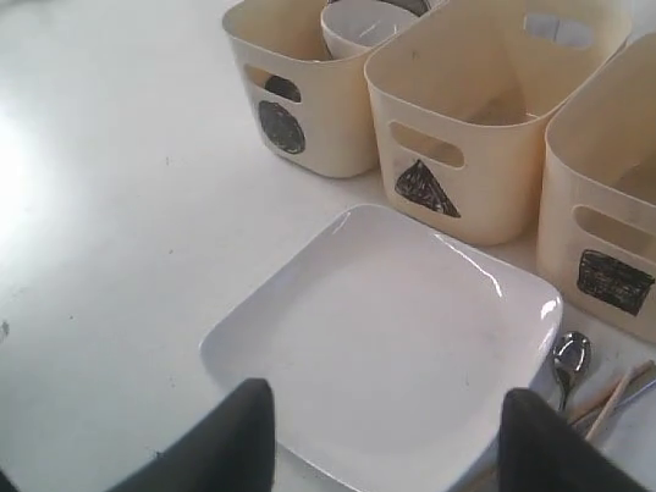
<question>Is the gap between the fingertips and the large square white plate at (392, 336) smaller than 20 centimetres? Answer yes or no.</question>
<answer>no</answer>
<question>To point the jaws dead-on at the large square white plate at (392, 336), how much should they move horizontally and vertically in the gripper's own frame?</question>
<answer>right 0.7 centimetres; down 15.3 centimetres</answer>
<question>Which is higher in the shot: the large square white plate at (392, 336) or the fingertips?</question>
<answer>the large square white plate at (392, 336)</answer>
